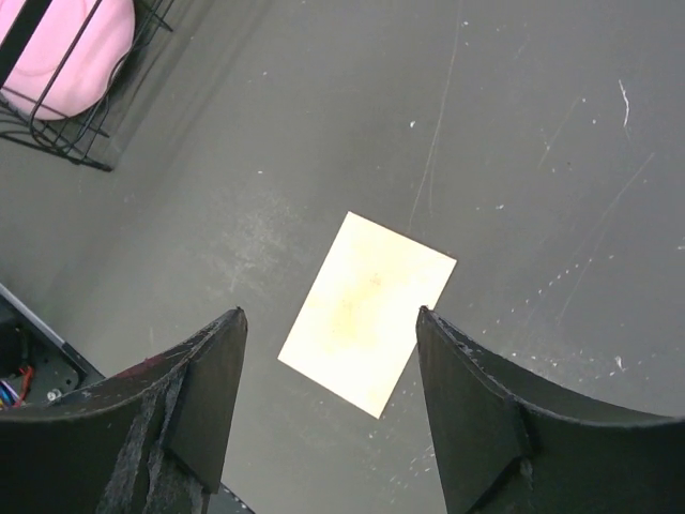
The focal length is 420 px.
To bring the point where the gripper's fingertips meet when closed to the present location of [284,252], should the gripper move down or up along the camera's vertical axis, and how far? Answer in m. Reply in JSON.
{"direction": "up", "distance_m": 0.029}

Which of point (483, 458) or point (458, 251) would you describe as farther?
point (458, 251)

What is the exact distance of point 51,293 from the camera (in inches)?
19.28

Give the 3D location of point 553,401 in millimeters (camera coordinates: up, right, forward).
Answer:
(-27, 41, 81)

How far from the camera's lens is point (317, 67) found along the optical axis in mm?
428

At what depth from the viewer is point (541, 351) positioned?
0.357 m

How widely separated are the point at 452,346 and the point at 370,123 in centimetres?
33.5

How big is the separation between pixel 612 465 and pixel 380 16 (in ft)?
1.492

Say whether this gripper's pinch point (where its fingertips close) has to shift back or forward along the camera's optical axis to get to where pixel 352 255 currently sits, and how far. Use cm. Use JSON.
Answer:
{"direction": "forward", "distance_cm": 25.4}

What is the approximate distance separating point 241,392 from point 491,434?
0.381 m

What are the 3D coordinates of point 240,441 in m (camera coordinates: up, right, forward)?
(-0.182, -0.103, 0.419)

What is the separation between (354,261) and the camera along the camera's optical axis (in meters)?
0.402

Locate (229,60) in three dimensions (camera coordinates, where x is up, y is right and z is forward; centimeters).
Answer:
(21.8, -12.3, 45.4)

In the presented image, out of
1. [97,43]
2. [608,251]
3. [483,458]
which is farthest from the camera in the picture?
[97,43]

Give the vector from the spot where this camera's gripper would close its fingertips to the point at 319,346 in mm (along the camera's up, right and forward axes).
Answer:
(-62, -18, 256)

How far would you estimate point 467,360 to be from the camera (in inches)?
4.11

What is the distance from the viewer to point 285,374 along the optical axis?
1.353 ft

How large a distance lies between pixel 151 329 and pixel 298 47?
13.32 inches

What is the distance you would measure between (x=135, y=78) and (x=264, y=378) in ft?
1.223

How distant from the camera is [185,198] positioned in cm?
45.5

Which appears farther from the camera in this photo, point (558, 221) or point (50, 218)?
point (50, 218)

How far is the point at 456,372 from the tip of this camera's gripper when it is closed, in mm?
55

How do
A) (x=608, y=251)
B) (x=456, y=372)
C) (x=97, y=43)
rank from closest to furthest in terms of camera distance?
(x=456, y=372), (x=608, y=251), (x=97, y=43)

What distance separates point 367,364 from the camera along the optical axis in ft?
1.286

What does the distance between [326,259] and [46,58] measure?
364 millimetres

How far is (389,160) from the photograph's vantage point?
0.403 metres

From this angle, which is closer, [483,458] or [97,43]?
[483,458]
